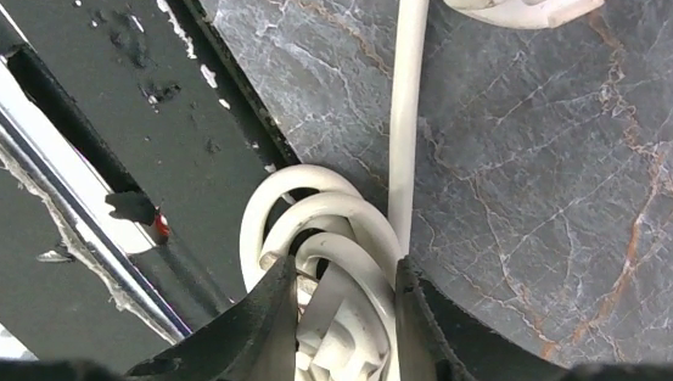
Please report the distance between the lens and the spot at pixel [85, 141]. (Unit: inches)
6.3 inches
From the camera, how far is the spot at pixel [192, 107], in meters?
0.154 meters
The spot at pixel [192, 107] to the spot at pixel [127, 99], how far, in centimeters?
1.9 centimeters
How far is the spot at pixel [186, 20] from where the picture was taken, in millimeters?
146 millimeters
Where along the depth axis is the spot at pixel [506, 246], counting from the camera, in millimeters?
172 millimeters
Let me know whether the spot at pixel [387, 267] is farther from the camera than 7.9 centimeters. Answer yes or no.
yes
